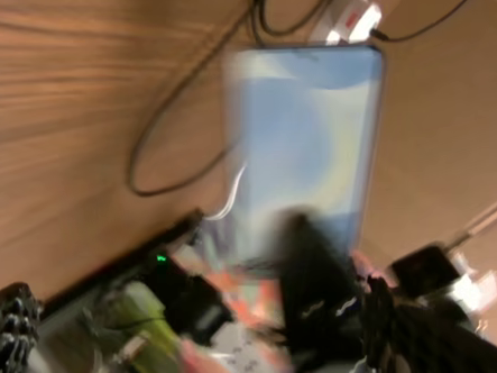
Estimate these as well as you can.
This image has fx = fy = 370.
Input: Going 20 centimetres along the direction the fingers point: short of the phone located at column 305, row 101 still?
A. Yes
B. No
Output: B
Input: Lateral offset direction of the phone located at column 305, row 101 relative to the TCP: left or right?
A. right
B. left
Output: A
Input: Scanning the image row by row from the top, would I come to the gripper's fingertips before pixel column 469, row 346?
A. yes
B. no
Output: A
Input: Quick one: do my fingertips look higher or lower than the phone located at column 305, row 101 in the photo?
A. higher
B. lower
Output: B
